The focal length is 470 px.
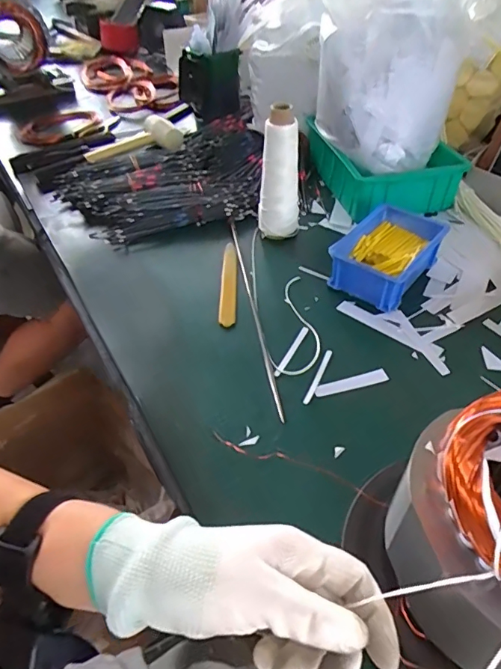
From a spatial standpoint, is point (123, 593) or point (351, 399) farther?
point (351, 399)

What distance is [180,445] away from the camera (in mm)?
461

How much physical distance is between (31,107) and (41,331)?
0.52 m

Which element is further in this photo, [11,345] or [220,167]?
[11,345]

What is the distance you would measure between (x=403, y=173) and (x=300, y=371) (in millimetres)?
355

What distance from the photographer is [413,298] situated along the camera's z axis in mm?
593

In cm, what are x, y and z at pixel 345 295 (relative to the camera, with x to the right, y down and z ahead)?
(12.2, -5.0, 60.5)

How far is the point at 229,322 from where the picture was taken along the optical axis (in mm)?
563

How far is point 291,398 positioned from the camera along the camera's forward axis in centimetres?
48.7

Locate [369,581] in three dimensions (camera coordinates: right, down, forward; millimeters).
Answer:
(68, 141, 272)

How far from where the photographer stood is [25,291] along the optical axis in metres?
1.01

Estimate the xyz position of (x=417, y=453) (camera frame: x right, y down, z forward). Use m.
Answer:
(0.107, 0.076, 0.303)

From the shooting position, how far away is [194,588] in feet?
0.80

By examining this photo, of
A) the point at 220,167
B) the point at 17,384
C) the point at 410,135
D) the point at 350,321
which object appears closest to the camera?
the point at 350,321

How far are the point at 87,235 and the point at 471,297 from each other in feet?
1.75

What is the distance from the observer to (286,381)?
1.654 ft

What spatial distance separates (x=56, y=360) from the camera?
1.13 metres

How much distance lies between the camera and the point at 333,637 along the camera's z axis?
0.24 m

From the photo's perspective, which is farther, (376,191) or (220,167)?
(220,167)

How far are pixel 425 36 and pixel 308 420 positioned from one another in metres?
0.54

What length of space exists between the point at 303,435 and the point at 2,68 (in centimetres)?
113.1

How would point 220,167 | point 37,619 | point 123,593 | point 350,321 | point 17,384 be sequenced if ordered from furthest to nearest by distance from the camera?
1. point 17,384
2. point 220,167
3. point 350,321
4. point 37,619
5. point 123,593

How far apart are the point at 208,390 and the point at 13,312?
72.0 cm
